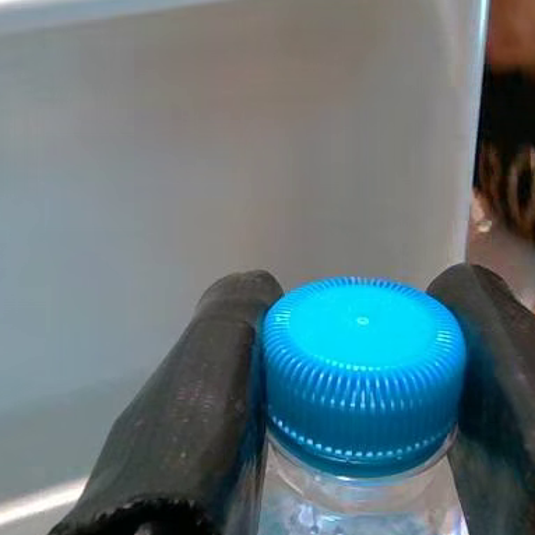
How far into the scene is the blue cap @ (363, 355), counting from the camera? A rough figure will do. 7 centimetres.
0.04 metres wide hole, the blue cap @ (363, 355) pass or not Yes.
